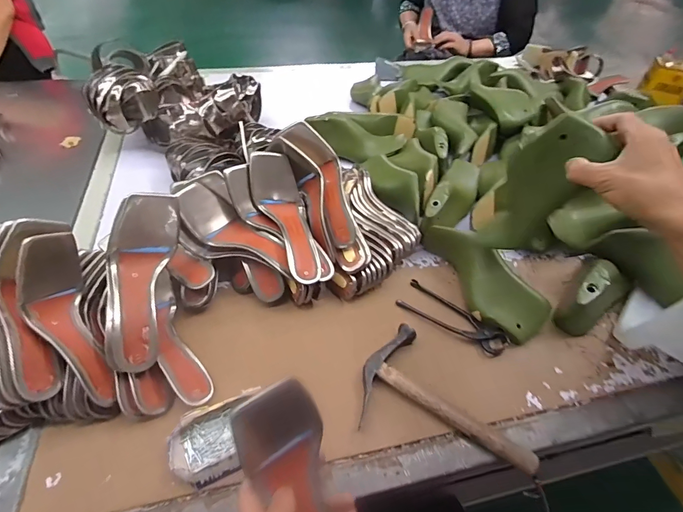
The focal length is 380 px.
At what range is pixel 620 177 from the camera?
342mm

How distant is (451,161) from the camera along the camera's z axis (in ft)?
2.796

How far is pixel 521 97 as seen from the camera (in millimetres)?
879

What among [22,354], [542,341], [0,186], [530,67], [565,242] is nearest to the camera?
[22,354]

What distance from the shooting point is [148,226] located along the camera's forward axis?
505 millimetres

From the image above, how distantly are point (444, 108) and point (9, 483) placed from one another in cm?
97.2

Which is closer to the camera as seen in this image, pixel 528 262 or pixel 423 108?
pixel 528 262

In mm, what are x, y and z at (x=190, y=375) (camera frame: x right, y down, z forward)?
(-194, 154, 486)

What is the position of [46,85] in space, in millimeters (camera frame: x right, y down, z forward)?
(-934, -540, 1198)

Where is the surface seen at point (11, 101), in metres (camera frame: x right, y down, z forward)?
(-0.947, -0.444, 1.084)

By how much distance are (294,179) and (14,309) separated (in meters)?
0.403

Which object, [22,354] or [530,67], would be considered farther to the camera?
[530,67]

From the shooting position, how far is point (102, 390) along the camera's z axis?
1.479 ft

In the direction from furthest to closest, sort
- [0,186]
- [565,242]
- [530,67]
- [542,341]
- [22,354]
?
[530,67], [0,186], [565,242], [542,341], [22,354]

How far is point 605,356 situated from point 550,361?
0.085 meters

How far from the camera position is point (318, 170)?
0.601 meters

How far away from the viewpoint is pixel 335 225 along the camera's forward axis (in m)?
0.600

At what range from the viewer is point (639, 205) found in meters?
0.334

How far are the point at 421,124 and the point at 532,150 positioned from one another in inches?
21.68

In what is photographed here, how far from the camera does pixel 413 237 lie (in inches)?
25.63

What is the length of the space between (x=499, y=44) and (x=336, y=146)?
99.5 centimetres

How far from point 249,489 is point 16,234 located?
42.0cm
